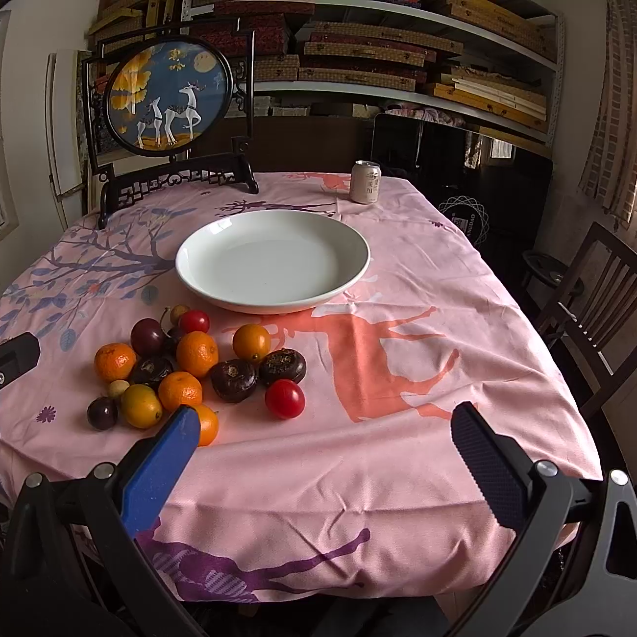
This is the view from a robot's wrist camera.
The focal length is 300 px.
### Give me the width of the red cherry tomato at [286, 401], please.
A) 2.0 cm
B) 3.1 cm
B)

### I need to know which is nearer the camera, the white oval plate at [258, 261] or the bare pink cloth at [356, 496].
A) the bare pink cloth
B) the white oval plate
A)

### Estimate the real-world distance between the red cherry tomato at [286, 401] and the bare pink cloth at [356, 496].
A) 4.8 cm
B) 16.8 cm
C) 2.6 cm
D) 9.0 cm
D)

